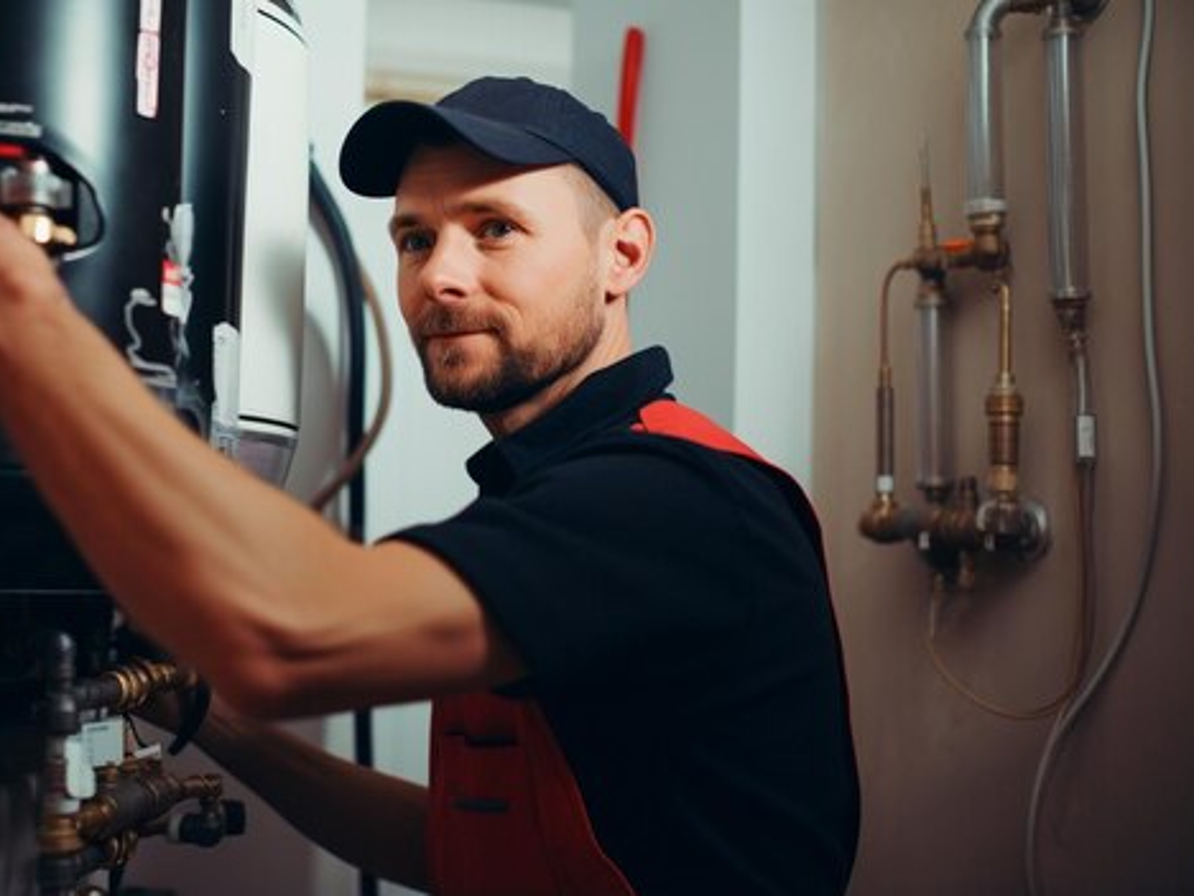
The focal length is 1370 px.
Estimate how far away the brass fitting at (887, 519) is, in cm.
159.9
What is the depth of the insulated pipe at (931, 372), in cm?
158.4
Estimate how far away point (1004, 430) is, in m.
1.451
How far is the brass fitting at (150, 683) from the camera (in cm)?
105.2
